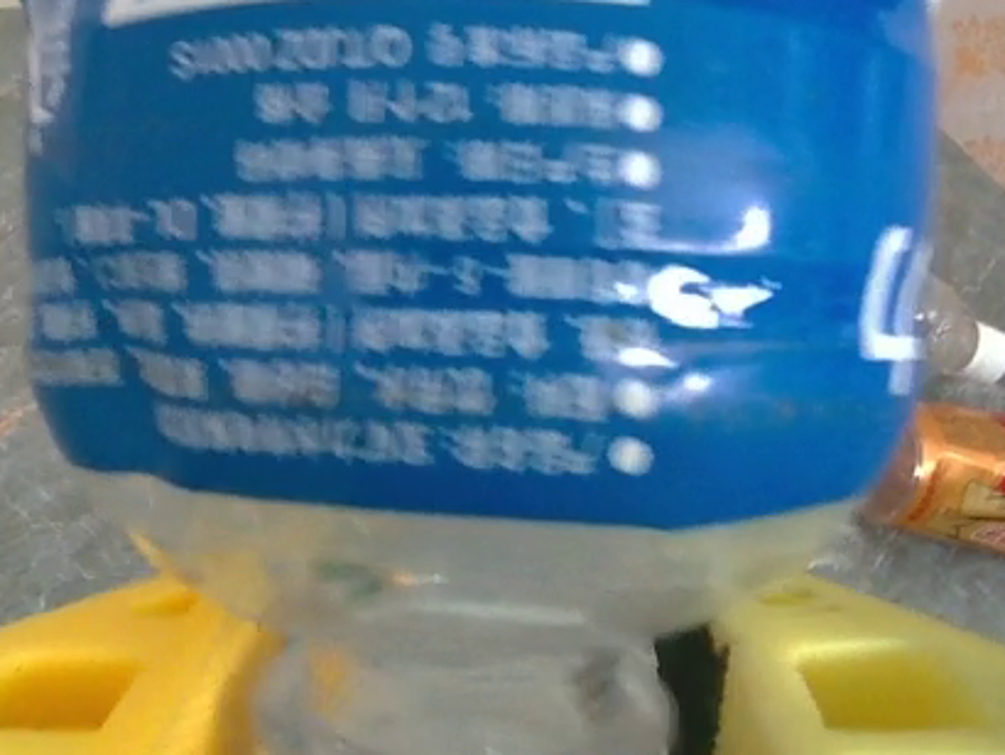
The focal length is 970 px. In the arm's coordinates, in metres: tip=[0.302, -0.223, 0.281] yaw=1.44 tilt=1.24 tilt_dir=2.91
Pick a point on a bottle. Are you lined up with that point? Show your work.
Bottle: at (481, 30)
Going straight down, the gripper lands at: (463, 599)
Offset right in the image ≈ -0.017 m
Offset up in the image ≈ 0.003 m
Image right, in the arm's axes = (cos(yaw), sin(yaw)) = (cos(1.44), sin(1.44)) = (0.130, 0.991)
Image up, in the arm's axes = (-sin(yaw), cos(yaw)) = (-0.991, 0.130)
Move = offset right · image right + offset up · image up = -0.017 · (0.130, 0.991) + 0.003 · (-0.991, 0.130) = (-0.005, -0.016) m
Goal = tip + move = (0.302, -0.223) + (-0.005, -0.016) = (0.297, -0.239) m
Length of the move = √((-0.005)² + (-0.016)²) = 0.017 m
Lined up (within 0.02 m)? 0.017 < 0.02, so yes
